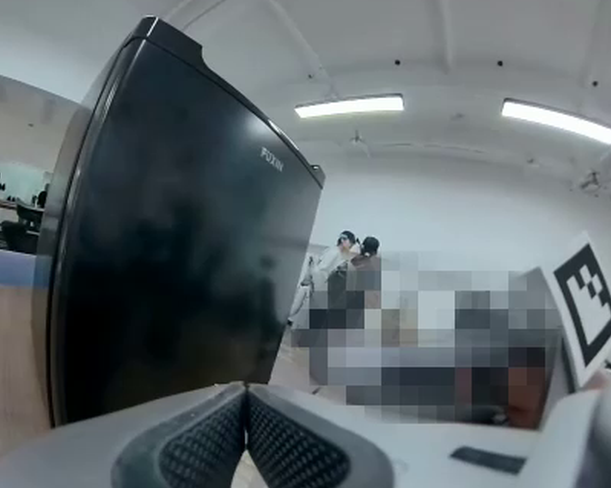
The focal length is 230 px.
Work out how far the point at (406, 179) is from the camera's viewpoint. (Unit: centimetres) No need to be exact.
366 centimetres
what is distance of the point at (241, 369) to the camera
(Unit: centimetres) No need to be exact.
35 centimetres
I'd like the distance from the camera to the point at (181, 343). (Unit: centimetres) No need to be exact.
23 centimetres
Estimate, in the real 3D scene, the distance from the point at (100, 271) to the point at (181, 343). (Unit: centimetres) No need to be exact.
13 centimetres
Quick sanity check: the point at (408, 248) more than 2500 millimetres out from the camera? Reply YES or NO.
YES
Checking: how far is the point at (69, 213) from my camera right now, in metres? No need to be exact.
0.12 metres
